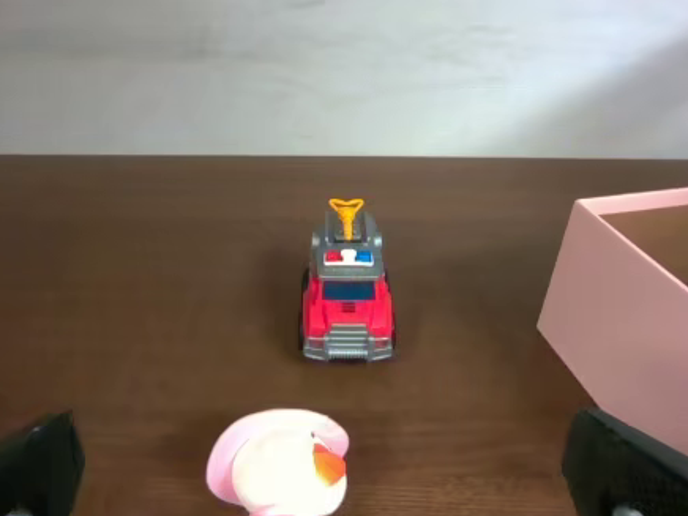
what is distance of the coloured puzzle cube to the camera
no coloured puzzle cube in view
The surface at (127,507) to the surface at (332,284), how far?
6.4 inches
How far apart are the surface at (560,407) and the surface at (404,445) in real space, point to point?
4.0 inches
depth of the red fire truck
12.6 inches
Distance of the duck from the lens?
9.0 inches
